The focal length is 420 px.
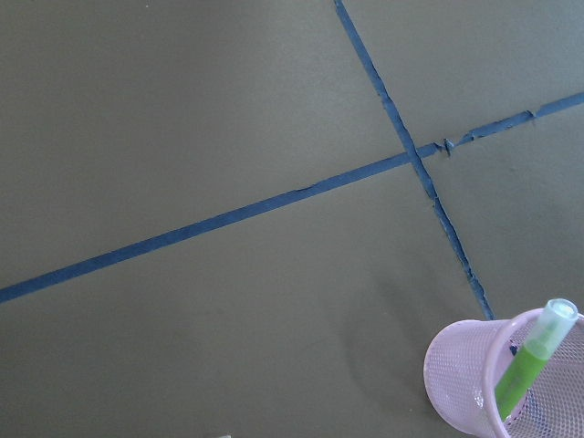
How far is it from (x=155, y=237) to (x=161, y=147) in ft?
0.253

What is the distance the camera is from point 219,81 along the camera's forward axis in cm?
37.4

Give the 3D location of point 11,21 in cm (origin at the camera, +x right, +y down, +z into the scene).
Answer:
(-24.8, -17.7, 37.2)

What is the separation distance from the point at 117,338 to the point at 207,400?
8.0 centimetres

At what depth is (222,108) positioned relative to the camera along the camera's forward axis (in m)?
0.367

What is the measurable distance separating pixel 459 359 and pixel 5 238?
339 mm

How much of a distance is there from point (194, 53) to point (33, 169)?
0.547ft

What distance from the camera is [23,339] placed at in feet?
1.000

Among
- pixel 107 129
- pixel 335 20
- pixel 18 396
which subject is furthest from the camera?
pixel 335 20

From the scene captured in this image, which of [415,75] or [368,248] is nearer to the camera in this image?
[368,248]

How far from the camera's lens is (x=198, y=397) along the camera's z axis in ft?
1.000

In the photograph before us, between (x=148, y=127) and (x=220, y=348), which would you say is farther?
(x=148, y=127)

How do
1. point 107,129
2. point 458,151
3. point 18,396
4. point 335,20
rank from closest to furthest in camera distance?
point 18,396 → point 107,129 → point 458,151 → point 335,20

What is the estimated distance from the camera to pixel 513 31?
1.367ft

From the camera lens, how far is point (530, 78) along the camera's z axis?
0.404 m

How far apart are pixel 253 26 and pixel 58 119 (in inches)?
7.41

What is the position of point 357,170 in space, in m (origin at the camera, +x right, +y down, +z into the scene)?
(0.055, -0.044, 0.363)

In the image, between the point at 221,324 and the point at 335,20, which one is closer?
the point at 221,324

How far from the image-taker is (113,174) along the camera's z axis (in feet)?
1.126

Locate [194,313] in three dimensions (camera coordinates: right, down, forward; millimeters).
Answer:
(-74, 69, 320)

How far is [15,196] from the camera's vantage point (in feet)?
1.088

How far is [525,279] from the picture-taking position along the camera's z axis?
35.0 cm

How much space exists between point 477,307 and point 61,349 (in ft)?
1.042
